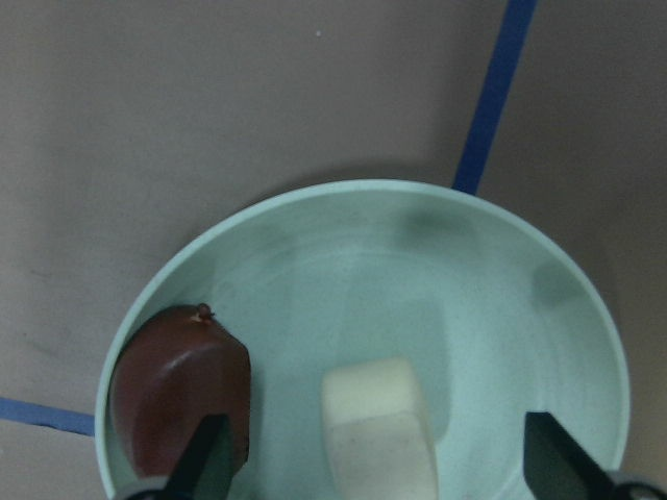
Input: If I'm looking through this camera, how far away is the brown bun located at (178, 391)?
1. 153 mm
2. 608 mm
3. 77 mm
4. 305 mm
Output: 1
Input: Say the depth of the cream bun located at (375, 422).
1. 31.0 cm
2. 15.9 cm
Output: 2
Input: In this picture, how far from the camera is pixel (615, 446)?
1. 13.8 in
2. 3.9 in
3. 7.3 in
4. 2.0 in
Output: 3
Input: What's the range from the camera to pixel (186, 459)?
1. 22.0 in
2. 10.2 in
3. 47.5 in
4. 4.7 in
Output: 4
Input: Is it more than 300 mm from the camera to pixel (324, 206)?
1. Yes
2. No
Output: 2
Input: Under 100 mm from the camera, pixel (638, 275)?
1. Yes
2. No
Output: 2
